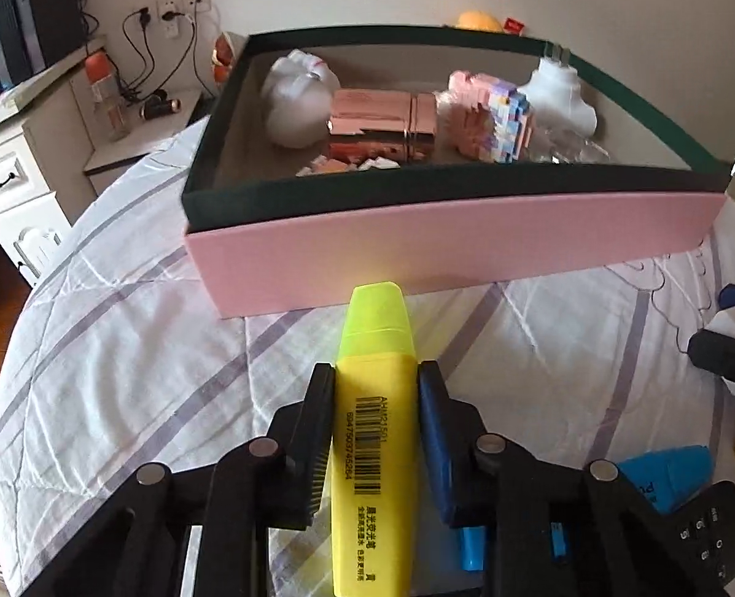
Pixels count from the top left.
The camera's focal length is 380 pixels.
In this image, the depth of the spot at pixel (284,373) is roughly 13 centimetres.
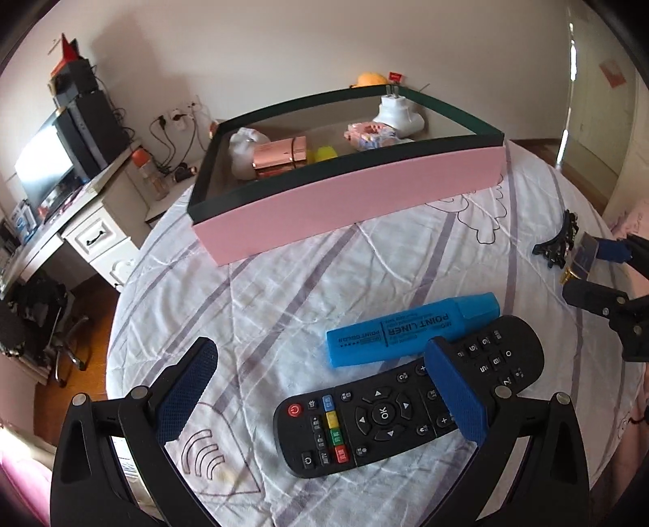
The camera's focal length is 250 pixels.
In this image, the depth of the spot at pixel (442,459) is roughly 8 centimetres.
